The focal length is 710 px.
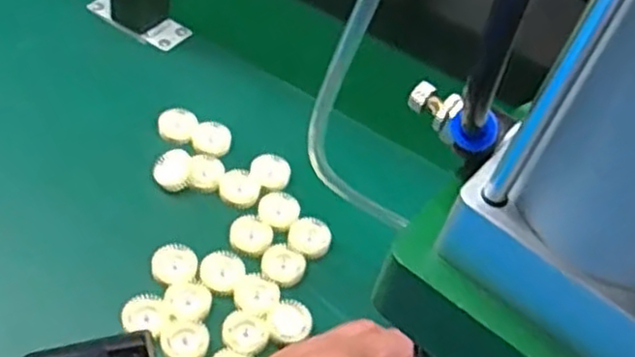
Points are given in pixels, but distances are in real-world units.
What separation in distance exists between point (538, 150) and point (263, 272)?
351 mm

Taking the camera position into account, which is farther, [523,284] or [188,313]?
[188,313]

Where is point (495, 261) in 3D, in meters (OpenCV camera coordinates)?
(0.055, 0.026, 0.221)

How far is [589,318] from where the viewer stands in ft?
0.684

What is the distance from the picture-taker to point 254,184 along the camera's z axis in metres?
0.569

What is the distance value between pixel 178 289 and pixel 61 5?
1.161ft

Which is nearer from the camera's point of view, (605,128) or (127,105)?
(605,128)

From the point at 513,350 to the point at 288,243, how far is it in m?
0.337

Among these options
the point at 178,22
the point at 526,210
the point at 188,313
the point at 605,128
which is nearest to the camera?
the point at 605,128

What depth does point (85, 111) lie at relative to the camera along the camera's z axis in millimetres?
604

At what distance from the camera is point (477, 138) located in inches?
8.92

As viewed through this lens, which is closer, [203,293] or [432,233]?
[432,233]

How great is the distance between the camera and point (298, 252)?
1.764ft

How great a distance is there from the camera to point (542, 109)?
0.191 m

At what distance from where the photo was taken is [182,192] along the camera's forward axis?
0.565 meters

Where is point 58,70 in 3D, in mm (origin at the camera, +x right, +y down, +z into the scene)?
(-236, -99, 645)

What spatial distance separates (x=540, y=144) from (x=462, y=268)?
5.3 centimetres

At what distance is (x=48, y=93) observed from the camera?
24.40 inches

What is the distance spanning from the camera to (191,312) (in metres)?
0.491

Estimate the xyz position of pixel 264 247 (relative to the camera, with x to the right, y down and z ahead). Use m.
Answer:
(-0.040, 0.052, 0.536)

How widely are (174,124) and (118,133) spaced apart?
4.7cm

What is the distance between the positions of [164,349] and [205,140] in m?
0.196

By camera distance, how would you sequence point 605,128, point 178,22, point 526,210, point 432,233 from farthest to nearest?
1. point 178,22
2. point 432,233
3. point 526,210
4. point 605,128
